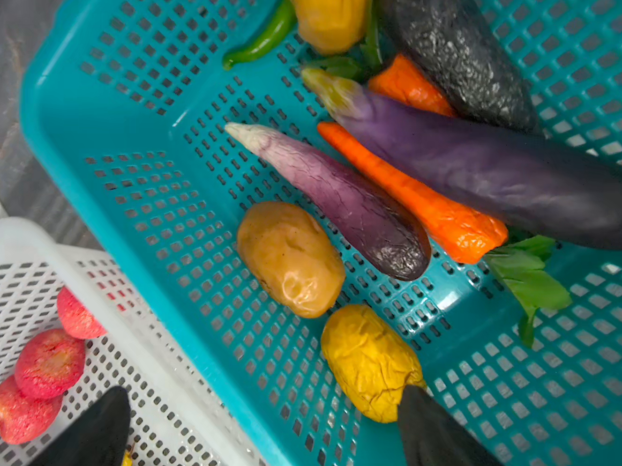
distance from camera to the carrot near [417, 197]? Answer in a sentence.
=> The carrot near [417, 197] sits about 218 mm away.
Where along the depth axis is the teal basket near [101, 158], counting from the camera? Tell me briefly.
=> Roughly 188 mm.
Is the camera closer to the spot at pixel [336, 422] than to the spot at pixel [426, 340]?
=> Yes
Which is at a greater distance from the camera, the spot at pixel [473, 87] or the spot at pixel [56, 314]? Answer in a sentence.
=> I'd go with the spot at pixel [56, 314].
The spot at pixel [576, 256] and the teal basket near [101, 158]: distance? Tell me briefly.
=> About 325 mm.
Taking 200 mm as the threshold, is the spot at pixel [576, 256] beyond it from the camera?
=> Yes
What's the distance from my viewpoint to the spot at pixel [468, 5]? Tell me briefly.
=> Maybe 178 mm.
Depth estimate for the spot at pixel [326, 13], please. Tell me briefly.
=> Maybe 188 mm.
